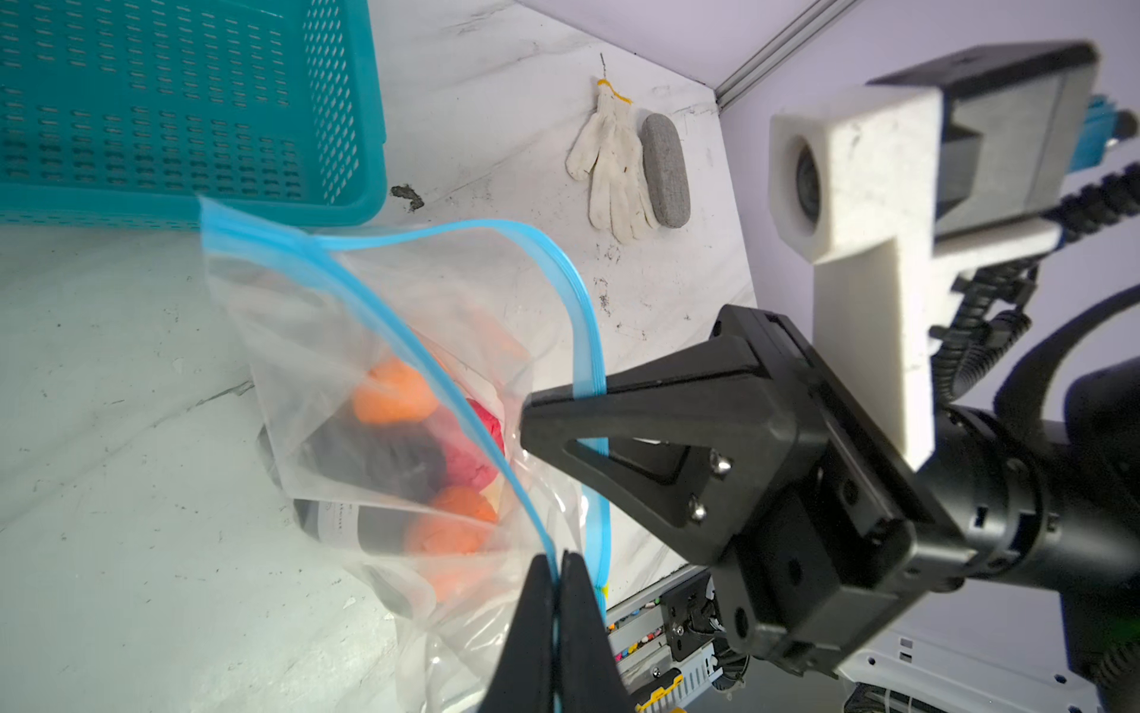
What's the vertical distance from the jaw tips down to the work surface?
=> 29.8 cm
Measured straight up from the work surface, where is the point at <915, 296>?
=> 35.6 cm
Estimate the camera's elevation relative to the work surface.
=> 38.5 cm
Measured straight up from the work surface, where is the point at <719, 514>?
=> 29.6 cm
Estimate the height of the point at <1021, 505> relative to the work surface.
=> 35.0 cm
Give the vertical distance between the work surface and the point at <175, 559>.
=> 0.0 cm
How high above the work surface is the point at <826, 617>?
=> 32.3 cm
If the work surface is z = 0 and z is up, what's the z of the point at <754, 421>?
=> 31.7 cm
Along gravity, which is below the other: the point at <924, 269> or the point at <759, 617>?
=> The point at <759, 617>
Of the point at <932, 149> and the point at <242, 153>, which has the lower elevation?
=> The point at <242, 153>
